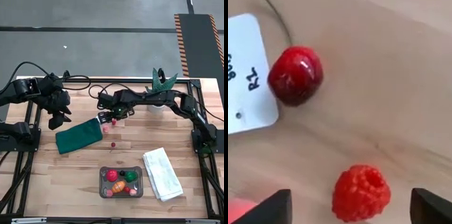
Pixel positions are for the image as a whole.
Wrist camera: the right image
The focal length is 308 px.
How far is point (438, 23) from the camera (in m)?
0.122
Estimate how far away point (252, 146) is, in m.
0.149
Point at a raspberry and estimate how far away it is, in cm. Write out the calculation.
Position in the image: (361, 193)
Edges: (332, 193), (391, 193)
Size in the image = 391 - 332 = 59 px
True size ≈ 2.5 cm
Depth = focal length × true size / size in the image = 308 × 2.5 / 59 = 13.1 cm
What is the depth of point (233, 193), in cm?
15.7
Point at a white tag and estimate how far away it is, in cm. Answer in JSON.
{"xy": [229, 73], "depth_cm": 13.9}
